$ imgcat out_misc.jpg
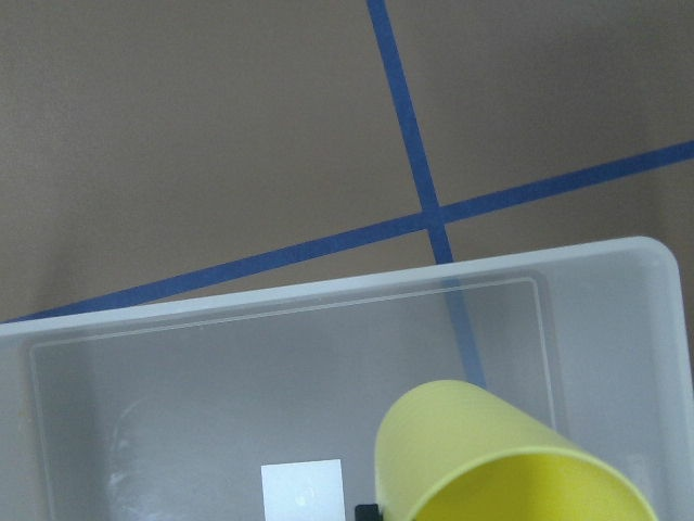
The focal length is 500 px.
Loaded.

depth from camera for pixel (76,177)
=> 11.3 inches
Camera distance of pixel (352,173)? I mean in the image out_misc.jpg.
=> 11.2 inches
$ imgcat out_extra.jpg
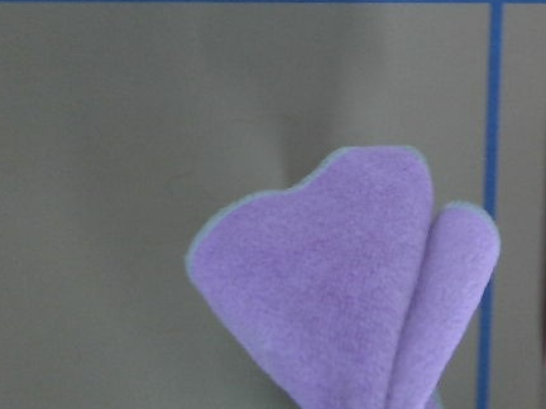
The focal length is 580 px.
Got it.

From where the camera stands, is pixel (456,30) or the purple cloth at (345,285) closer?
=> the purple cloth at (345,285)
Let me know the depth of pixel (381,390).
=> 6.8 inches
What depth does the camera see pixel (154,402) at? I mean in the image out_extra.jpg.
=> 18.8 inches
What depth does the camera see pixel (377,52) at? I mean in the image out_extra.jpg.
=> 16.9 inches
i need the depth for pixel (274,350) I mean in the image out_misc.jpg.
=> 11.2 inches
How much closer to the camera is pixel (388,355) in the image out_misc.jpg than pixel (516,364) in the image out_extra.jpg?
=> 7.2 inches
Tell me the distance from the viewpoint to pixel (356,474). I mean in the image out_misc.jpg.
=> 11.1 inches
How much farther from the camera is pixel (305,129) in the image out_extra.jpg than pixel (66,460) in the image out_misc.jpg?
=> 6.1 inches
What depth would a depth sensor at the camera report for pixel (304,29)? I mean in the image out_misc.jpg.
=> 11.3 inches
